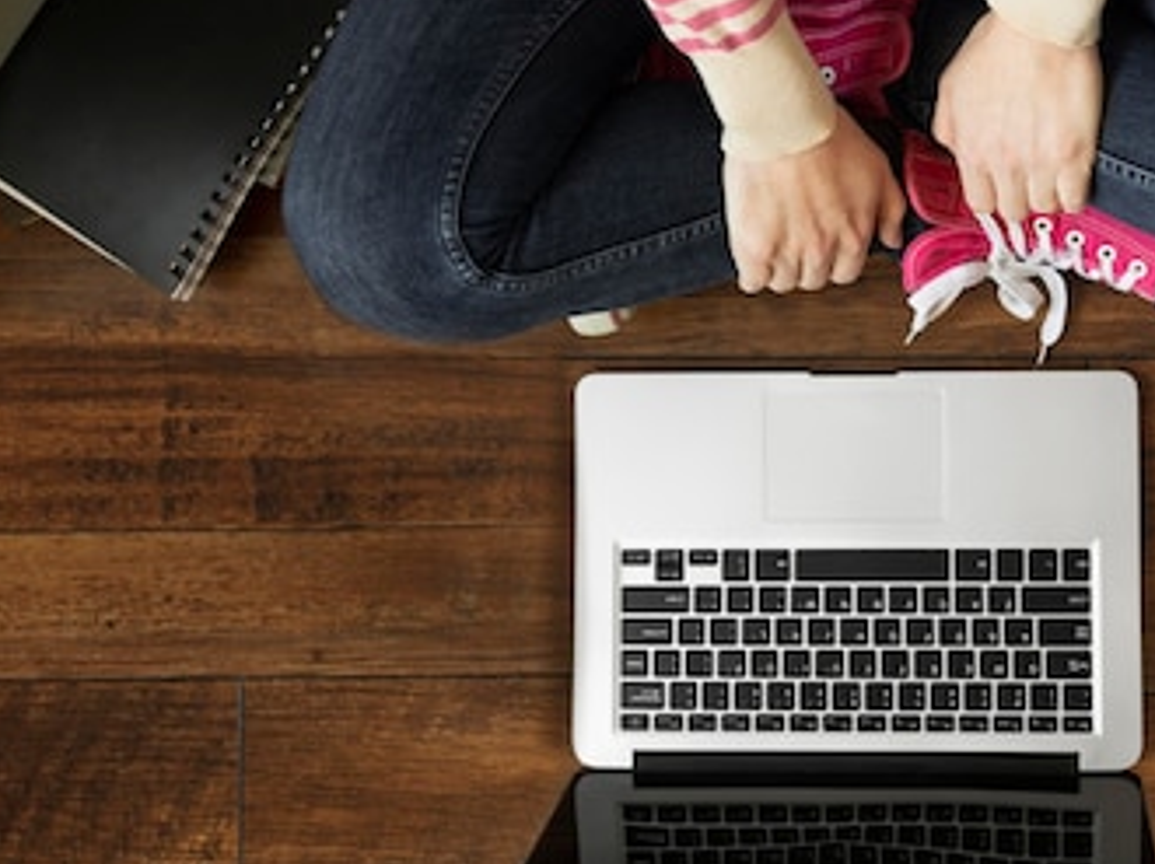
Longest visible extent of the laptop keyboard at x=855, y=641? Measure in metres. Digits only.
Answer:
0.26
Can you estimate how far the laptop at x=855, y=659 is from the black notebook at x=159, y=78? Measure in metres. Digits only.
Answer:
0.50
From this vantage point, how far off is the pink sneaker at x=1097, y=260? Measure in metres. Digits only.
Answer:
1.65
what is distance of the laptop keyboard at x=855, y=641 to the camera
Measure in metres. Digits only.
Answer:
1.68
Looking at this photo, what's the depth of the laptop? Measure in metres. Digits only.
Answer:
1.68
